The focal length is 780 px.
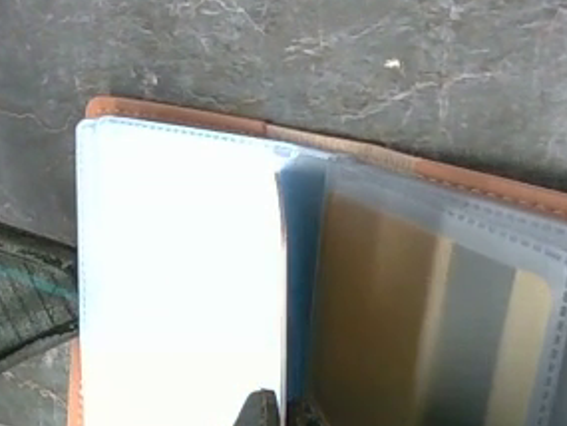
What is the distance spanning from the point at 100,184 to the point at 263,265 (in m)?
0.05

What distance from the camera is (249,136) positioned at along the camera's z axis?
174 mm

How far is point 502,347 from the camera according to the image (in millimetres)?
123

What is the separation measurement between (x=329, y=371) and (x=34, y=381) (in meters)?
0.15

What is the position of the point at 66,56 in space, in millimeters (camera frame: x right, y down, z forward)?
(-59, -42, 219)

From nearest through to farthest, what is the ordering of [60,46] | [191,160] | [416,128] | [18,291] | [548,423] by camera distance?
[548,423] < [416,128] < [191,160] < [18,291] < [60,46]

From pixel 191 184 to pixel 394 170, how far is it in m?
0.05

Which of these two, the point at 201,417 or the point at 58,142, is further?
the point at 58,142

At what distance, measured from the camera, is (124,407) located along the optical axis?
0.20 m

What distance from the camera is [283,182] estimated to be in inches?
6.09

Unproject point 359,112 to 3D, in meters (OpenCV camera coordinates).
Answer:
(0.015, -0.019, 0.154)

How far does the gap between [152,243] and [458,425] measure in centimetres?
8.4

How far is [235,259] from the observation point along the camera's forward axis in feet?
0.55

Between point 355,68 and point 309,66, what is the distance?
0.01 meters

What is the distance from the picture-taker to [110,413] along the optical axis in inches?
7.81

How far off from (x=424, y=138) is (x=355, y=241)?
0.074 ft

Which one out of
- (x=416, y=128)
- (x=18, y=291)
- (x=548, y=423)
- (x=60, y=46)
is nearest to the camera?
(x=548, y=423)

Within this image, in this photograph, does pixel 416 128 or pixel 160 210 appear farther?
pixel 160 210

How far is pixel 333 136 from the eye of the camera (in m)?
0.16

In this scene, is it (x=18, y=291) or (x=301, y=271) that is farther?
(x=18, y=291)

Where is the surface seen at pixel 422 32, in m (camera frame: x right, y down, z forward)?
(0.024, -0.031, 0.142)

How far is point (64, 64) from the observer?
22.1 centimetres

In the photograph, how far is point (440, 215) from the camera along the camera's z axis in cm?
13.1
